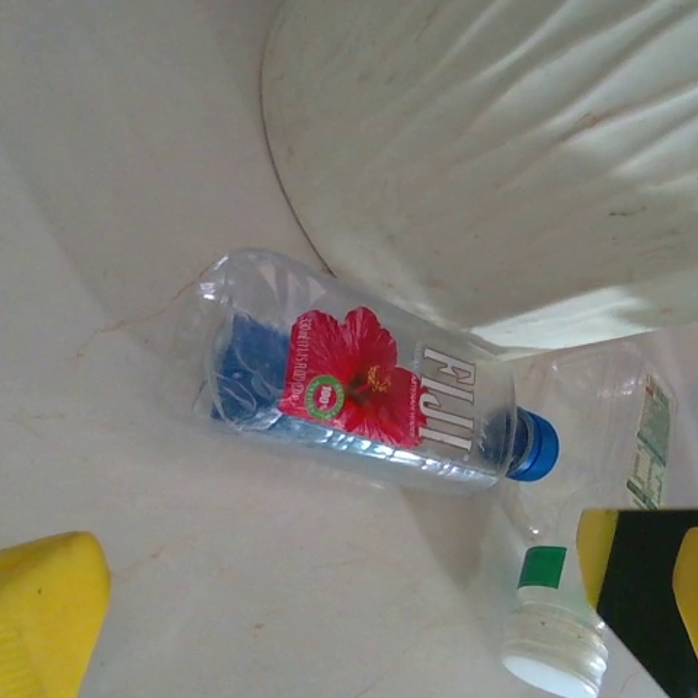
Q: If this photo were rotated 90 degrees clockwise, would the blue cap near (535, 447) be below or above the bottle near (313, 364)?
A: below
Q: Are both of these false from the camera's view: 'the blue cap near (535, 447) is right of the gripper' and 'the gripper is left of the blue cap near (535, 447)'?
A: no
